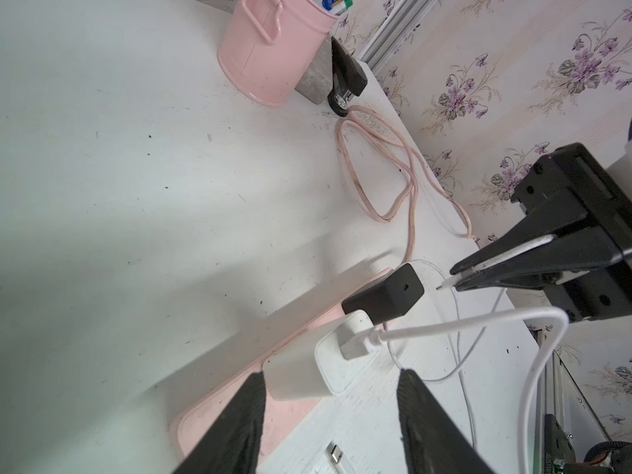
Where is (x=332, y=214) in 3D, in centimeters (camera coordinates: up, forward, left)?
(2.5, 31.4, -2.0)

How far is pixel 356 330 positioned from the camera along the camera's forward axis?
0.484 feet

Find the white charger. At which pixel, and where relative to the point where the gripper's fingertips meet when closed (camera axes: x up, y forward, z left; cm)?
(309, 369), offset (-1.1, 3.6, 1.0)

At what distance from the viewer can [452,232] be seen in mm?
502

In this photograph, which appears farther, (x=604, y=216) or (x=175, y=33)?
(x=175, y=33)

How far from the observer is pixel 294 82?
31.8cm

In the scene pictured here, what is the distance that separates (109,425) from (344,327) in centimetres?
12.7

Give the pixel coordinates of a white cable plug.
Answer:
(450, 283)

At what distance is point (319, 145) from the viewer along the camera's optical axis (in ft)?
1.169

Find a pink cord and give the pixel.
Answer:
(412, 207)

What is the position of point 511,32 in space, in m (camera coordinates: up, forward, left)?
(0.376, 0.491, -0.385)

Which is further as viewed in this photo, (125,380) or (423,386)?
(125,380)

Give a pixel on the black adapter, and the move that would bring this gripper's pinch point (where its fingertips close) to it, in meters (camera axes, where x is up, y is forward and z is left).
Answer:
(382,295), offset (0.009, 0.098, -0.042)

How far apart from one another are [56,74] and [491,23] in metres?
0.685

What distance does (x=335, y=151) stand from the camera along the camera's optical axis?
1.225 feet

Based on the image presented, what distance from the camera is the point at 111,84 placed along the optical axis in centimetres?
22.1

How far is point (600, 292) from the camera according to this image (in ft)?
0.509

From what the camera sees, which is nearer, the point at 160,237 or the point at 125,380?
the point at 125,380

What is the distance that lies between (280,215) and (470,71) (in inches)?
22.21

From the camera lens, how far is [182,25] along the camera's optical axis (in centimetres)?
29.7
